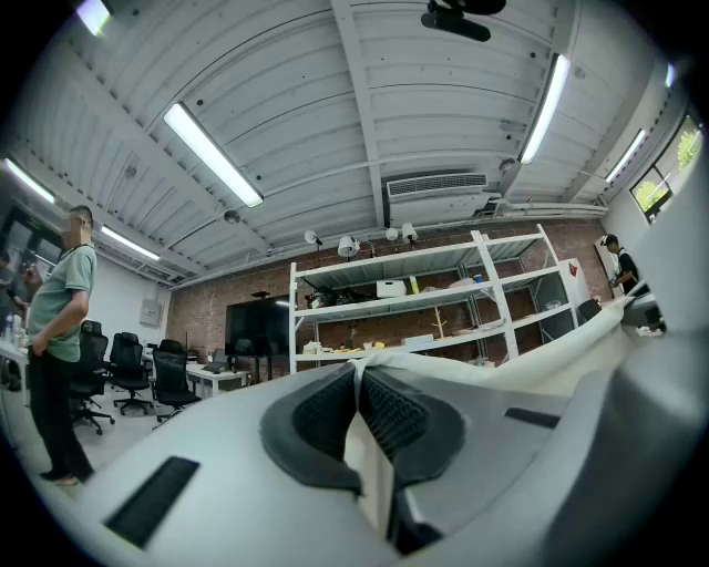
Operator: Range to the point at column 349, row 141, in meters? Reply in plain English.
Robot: About 1.31 metres.
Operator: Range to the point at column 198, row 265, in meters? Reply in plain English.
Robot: About 2.90 metres.
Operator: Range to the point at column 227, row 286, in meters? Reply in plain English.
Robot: About 2.70 metres.
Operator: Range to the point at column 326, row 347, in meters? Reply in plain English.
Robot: About 2.00 metres.
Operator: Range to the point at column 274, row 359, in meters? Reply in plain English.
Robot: About 2.09 metres.
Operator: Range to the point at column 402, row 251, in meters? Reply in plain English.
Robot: About 2.20 metres.
